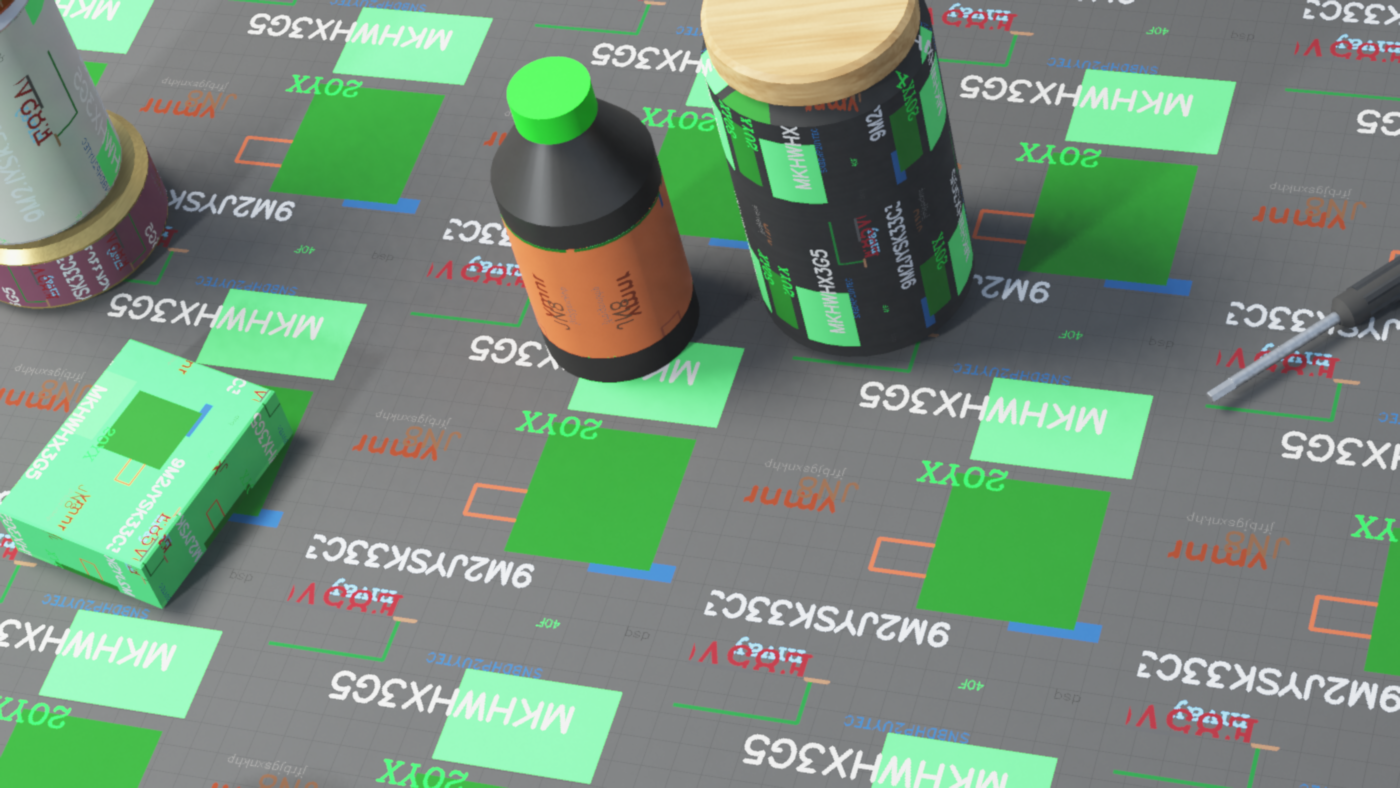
**Question:** Roughly how far is the jar @ x=841, y=167 from the bottle @ x=592, y=227 in the actual scene? A rough figure will do. Use a full sentence.
**Answer:** The straight-line distance between the jar @ x=841, y=167 and the bottle @ x=592, y=227 is 10 cm.

**Question:** I need to know: is the box @ x=145, y=472 over 60 cm from the camera? (Y/N)
**Answer:** Y

**Question:** Need depth of the bottle @ x=592, y=227 from the camera. A rough figure will do. Use a full sentence.
**Answer:** In camera coordinates, the bottle @ x=592, y=227 has a depth of 119 cm.

